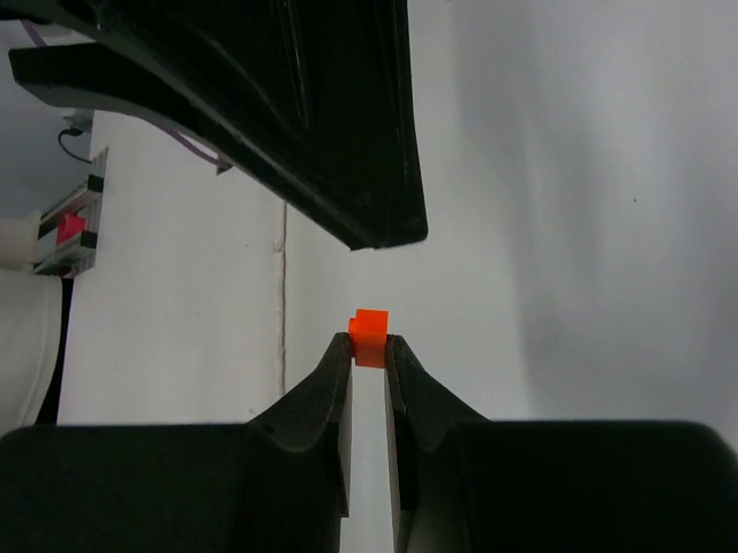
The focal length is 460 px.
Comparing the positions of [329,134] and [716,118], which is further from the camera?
[716,118]

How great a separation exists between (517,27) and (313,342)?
30.8cm

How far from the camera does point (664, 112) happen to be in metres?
0.26

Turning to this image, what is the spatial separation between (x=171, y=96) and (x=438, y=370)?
25.7 centimetres

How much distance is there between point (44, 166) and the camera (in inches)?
50.12

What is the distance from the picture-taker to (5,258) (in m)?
0.98

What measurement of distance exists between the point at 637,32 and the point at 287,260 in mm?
340

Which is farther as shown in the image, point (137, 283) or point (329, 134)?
point (137, 283)

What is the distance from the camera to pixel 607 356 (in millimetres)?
263

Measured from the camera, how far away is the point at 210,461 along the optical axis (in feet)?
0.11

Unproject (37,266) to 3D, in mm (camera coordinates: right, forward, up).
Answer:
(-721, 951, 33)

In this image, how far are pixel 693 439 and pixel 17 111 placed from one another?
1.50 metres

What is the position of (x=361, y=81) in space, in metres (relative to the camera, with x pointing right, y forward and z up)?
(-0.004, 0.105, 0.047)

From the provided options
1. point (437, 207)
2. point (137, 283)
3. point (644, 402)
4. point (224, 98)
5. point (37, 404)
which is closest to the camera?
point (224, 98)

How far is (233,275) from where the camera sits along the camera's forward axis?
51.1 centimetres

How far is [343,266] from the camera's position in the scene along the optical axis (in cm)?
41.1

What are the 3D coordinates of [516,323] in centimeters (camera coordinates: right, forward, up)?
(9.2, 30.1, -2.7)

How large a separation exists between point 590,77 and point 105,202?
0.82m

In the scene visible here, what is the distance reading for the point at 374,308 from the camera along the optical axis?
0.38 metres

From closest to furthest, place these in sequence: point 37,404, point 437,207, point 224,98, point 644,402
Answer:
point 224,98, point 644,402, point 437,207, point 37,404

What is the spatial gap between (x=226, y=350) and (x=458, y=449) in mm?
491

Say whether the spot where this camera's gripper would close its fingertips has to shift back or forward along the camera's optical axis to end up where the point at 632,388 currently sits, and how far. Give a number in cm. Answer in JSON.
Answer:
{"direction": "forward", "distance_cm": 10.3}

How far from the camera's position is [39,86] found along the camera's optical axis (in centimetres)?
12.9

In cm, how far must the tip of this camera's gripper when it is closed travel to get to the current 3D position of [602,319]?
18.0

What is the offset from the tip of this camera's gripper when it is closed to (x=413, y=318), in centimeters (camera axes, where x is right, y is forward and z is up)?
(3.1, 20.4, -0.7)

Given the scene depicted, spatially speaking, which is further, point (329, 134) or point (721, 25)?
point (721, 25)

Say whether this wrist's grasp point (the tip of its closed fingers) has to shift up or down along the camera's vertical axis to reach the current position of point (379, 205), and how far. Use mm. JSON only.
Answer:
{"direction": "up", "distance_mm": 40}
